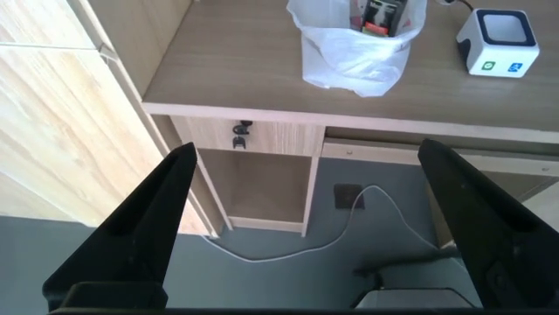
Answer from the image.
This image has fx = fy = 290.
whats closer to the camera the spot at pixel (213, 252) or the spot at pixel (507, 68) The spot at pixel (507, 68)
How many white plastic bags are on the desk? One
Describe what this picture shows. A gripper with two black fingers faces a wooden desk with a white plastic bag and a small white cube-shaped device on top, and a cable running across the grey floor below.
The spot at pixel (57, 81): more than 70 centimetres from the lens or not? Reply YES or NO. NO
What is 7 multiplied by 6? 42
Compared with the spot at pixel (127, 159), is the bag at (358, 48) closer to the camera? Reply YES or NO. YES
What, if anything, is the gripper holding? Nothing
